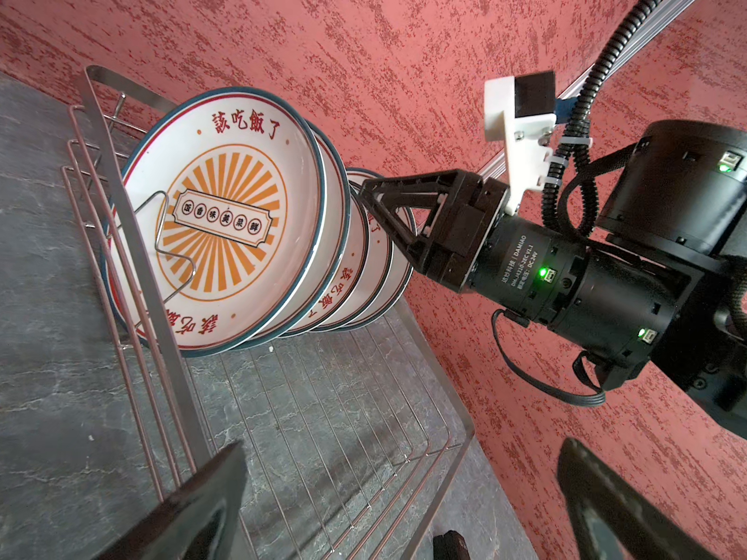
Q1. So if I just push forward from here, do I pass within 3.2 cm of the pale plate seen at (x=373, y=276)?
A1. No.

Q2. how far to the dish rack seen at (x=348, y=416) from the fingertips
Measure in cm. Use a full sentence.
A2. The Euclidean distance from the gripper fingertips to the dish rack seen at (x=348, y=416) is 32.6 cm.

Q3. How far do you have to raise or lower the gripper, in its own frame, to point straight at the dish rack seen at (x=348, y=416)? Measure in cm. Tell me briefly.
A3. The gripper should go 23.3 cm down.

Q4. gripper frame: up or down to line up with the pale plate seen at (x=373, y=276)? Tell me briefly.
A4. Shift down.

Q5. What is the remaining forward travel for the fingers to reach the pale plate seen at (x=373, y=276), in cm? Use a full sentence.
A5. The approach-axis offset between the TCP and the pale plate seen at (x=373, y=276) is 26.0 cm.

